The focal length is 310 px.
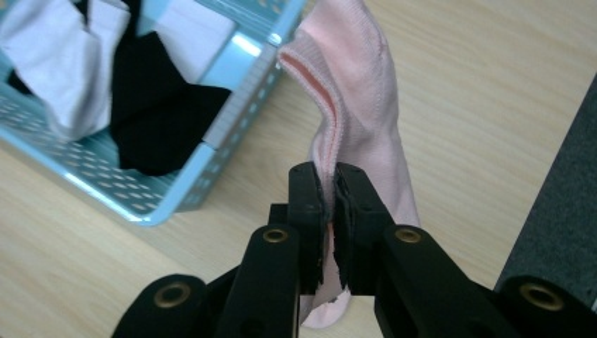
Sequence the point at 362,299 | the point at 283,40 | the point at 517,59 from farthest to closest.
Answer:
the point at 517,59
the point at 362,299
the point at 283,40

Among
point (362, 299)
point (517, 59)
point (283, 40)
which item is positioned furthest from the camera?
point (517, 59)

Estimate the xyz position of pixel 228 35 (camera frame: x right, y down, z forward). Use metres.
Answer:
(-0.066, -0.127, 0.291)

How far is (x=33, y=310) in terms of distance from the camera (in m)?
0.271

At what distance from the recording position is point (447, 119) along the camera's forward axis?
0.271 metres

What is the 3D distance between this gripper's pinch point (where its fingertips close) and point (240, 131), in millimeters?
164

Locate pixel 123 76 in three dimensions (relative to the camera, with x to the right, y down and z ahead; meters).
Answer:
(-0.149, -0.079, 0.260)

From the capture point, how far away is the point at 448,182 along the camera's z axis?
10.36 inches

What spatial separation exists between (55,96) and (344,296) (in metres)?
0.301

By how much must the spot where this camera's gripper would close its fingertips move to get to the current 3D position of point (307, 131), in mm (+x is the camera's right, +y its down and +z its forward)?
(0, -40, 165)

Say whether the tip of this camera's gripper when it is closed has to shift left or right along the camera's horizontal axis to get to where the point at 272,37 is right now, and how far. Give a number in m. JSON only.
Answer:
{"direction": "left", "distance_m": 0.026}

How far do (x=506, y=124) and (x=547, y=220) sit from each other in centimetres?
74.5

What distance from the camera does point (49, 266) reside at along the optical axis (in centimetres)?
27.6

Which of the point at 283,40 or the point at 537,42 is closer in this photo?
the point at 283,40

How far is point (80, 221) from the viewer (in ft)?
0.916

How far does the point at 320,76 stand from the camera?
3.86 inches

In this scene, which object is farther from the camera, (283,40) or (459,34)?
(459,34)

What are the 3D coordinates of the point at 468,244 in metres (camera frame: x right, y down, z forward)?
(0.142, 0.063, 0.255)

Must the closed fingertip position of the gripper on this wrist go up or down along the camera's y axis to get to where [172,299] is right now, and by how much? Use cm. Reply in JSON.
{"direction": "down", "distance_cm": 1.7}

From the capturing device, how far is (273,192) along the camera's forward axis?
27.1 cm

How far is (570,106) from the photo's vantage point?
0.873 feet

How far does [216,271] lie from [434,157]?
8.44 inches

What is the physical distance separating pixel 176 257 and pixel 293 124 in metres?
0.157

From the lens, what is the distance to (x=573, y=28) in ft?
0.906

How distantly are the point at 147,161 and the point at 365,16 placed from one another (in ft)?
0.718

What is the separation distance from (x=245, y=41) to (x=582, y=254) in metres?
0.991
